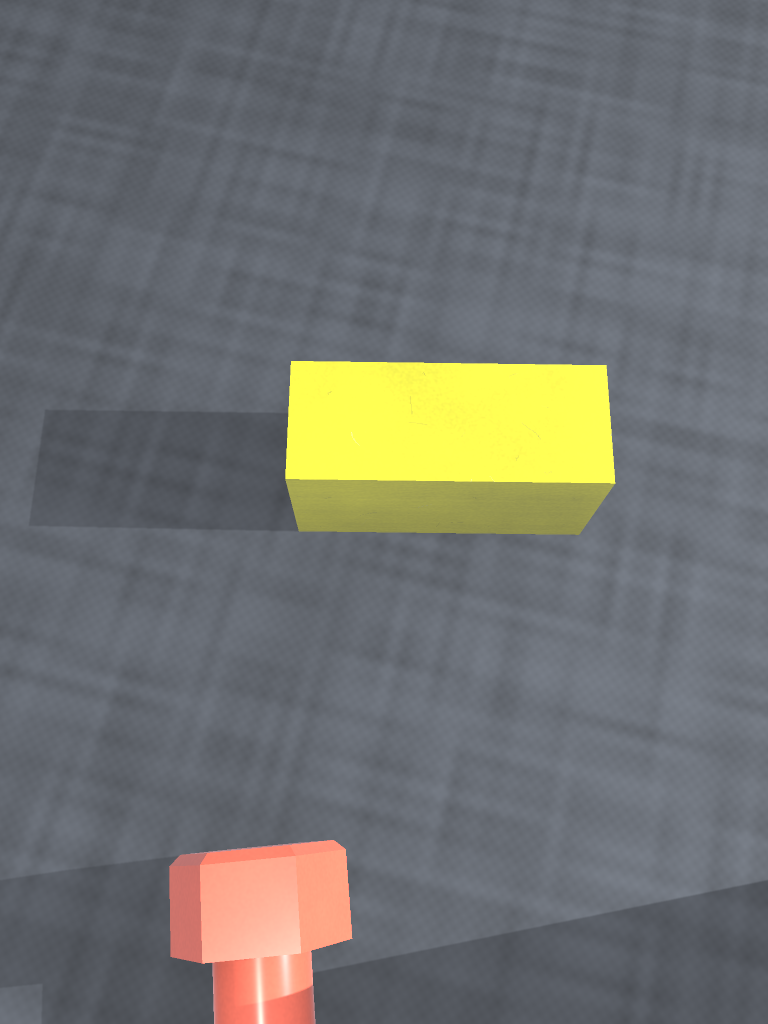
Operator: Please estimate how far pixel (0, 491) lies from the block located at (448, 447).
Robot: ~11.5 centimetres
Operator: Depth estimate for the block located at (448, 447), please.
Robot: ~19.6 centimetres
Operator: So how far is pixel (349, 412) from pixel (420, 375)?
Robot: ~1.8 centimetres
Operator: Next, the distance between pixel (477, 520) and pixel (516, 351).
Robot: ~5.3 centimetres
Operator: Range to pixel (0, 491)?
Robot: ~23.0 centimetres
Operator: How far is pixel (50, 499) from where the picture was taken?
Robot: ~22.9 centimetres
